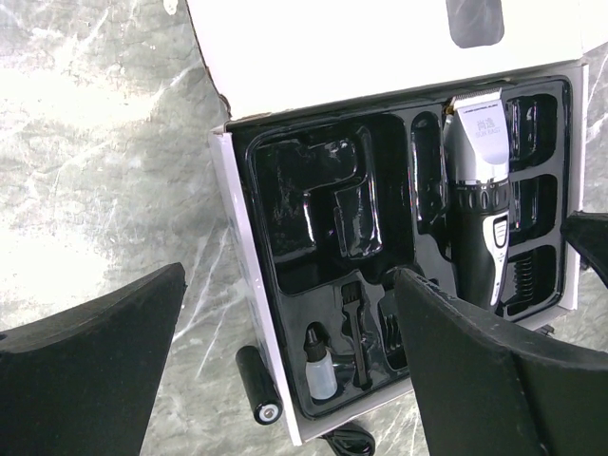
Tell me whether the black cylindrical battery is left or right of the end effector.
Answer:
left
Estimate the camera's range to the black cylindrical battery. A rough figure will do.
Answer:
22 cm
